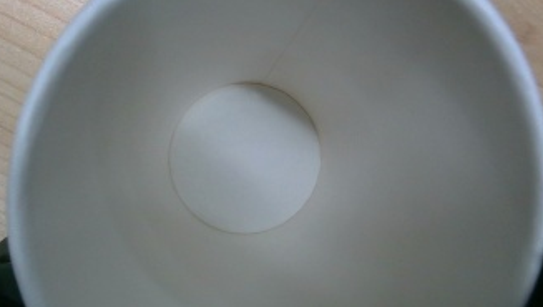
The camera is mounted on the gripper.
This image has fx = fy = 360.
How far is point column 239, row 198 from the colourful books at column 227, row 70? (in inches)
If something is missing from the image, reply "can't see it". can't see it
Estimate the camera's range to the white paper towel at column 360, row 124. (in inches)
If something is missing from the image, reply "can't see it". can't see it
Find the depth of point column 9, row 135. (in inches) Somewhere near 5.2 inches.
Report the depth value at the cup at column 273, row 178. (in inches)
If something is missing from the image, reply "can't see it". It's 5.4 inches away.
